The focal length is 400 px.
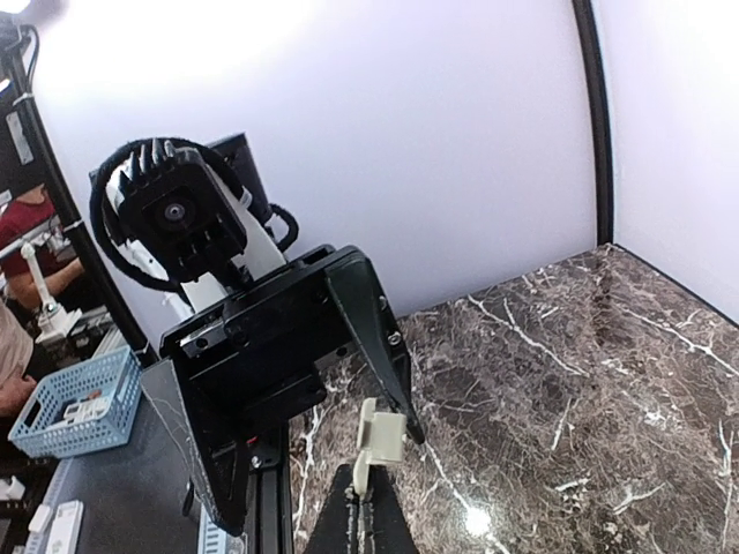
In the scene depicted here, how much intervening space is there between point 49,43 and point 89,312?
92.1cm

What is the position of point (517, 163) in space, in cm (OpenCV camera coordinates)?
(30.0, -21.6, 68.4)

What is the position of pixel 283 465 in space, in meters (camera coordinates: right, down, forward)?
(-0.102, 0.254, 0.488)

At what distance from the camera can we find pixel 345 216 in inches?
26.57

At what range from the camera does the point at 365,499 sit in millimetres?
78

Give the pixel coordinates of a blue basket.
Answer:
(72, 418)

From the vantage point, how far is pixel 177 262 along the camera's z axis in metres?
0.147

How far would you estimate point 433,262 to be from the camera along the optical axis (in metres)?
0.740

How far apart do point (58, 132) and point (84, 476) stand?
601 mm

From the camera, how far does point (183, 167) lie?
12.5 cm

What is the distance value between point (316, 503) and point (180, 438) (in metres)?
0.370

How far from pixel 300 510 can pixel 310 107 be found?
1.891 feet

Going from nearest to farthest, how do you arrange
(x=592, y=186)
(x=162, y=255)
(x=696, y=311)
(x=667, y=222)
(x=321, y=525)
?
1. (x=321, y=525)
2. (x=162, y=255)
3. (x=696, y=311)
4. (x=667, y=222)
5. (x=592, y=186)

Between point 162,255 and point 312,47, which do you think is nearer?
point 162,255

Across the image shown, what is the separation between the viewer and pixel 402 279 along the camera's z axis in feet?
2.442

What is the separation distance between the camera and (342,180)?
25.50 inches

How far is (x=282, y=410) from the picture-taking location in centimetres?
18.8

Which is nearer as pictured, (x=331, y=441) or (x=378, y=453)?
(x=378, y=453)
